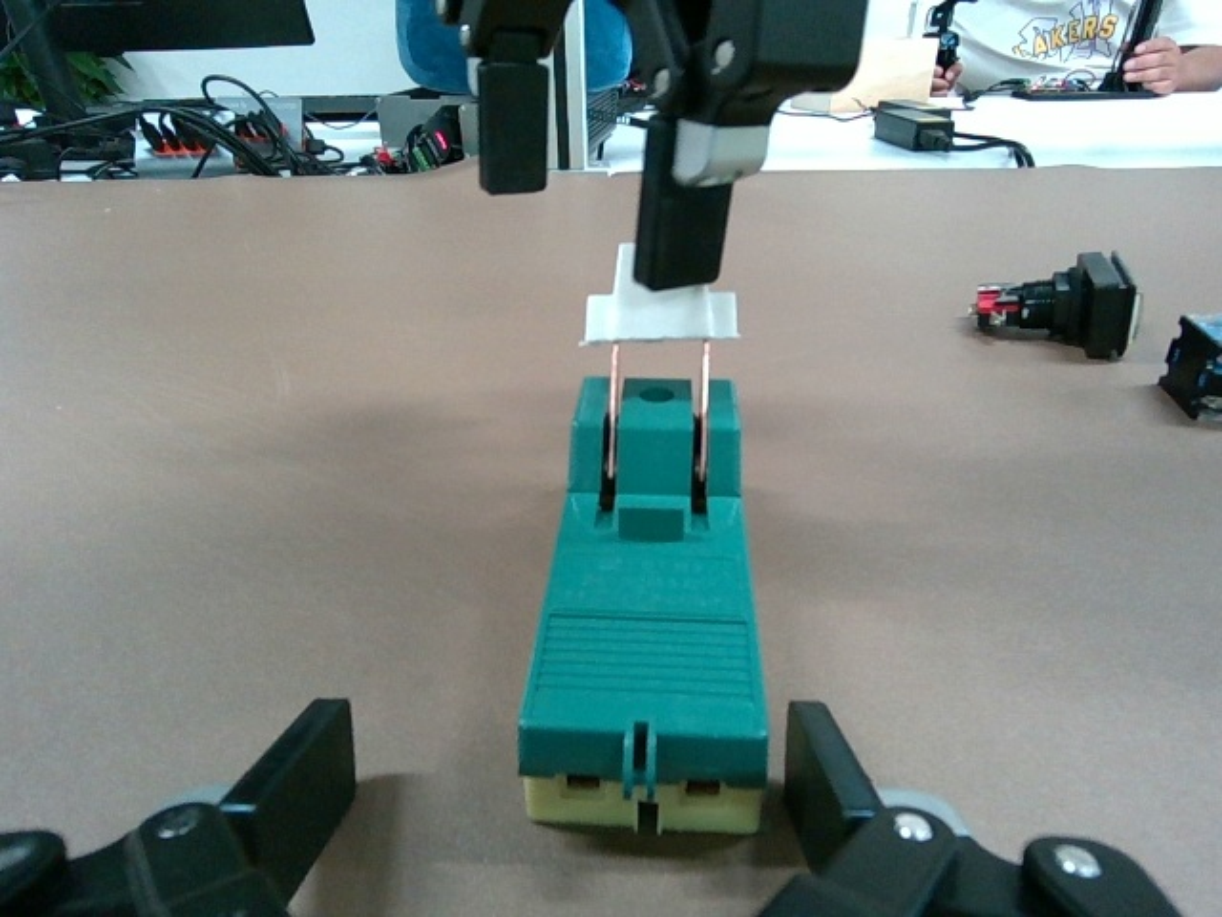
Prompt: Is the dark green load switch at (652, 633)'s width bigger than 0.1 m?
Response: No.

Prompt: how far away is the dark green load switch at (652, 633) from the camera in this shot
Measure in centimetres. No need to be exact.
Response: Approximately 14 cm.

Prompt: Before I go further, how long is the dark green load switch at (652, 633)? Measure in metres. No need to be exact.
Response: Approximately 0.11 m.

